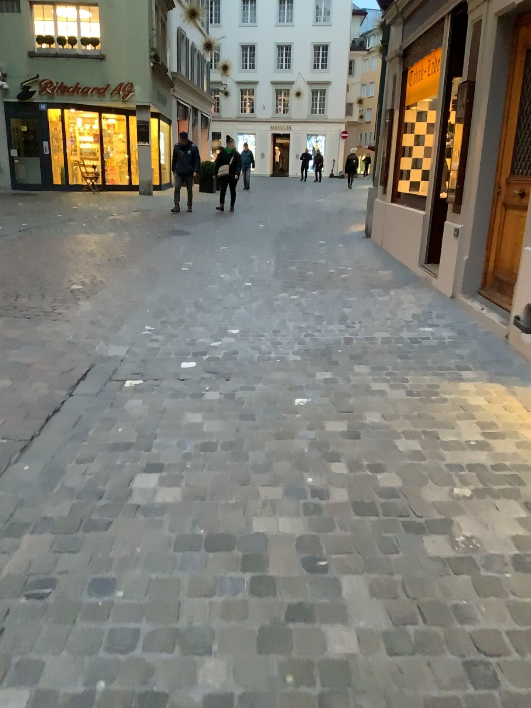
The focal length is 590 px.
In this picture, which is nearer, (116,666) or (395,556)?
(116,666)

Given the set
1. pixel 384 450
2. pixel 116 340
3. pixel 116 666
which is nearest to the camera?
pixel 116 666

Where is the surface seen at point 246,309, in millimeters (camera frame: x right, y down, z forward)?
(-151, -302, 4875)

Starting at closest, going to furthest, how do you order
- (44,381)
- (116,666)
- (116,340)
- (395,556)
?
(116,666) → (395,556) → (44,381) → (116,340)

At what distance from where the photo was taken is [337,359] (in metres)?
3.77

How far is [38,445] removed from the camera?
2.69 meters

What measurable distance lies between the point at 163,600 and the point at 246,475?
759 millimetres

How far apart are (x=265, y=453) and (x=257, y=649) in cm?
110

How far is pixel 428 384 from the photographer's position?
3.35m

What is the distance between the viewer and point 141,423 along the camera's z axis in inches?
115

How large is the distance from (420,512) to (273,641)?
0.82m

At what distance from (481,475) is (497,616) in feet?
2.57

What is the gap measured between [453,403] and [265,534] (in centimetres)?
147

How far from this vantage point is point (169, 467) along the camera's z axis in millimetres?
2506

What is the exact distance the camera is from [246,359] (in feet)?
12.4

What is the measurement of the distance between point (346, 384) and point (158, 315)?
1943 mm

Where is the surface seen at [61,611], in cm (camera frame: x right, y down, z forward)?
(-59, 77, 171)

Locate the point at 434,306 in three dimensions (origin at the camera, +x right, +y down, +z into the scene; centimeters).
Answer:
(142, -33, 490)

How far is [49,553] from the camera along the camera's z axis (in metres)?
1.97

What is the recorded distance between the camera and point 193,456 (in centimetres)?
260

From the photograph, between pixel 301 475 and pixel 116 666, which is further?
pixel 301 475

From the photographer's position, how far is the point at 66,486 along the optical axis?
7.75 feet
